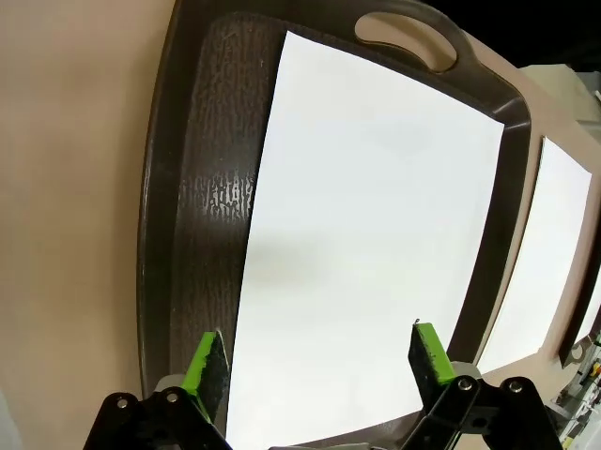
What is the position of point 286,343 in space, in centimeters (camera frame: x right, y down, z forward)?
(-0.9, 7.6, 21.9)

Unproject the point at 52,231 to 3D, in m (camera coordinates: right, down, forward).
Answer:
(-0.133, 0.001, 0.149)

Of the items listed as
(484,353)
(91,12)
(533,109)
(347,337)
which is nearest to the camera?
(91,12)

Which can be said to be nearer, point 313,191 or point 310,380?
point 313,191

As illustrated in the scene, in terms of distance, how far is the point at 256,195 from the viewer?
18.7cm

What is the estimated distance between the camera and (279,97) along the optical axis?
0.586ft

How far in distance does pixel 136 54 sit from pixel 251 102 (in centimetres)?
6.9

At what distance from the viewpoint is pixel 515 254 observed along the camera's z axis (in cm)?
32.2

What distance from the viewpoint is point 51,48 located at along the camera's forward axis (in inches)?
4.93

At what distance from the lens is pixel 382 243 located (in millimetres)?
232

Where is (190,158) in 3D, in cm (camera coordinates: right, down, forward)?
(-5.8, -3.7, 16.9)

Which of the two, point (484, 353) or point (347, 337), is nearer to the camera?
point (347, 337)

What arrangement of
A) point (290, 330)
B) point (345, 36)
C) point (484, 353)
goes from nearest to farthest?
point (345, 36)
point (290, 330)
point (484, 353)

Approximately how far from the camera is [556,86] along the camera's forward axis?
1700 millimetres

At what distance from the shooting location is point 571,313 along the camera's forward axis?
0.482m

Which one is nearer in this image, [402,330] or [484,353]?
[402,330]

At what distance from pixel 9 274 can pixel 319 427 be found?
10.17 inches

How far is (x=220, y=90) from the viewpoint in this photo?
0.550ft

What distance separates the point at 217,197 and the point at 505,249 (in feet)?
0.826

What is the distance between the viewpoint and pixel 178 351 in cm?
19.0

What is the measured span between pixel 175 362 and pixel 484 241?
0.884 feet

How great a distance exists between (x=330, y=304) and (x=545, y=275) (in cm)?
34.6

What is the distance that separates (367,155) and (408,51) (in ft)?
0.265
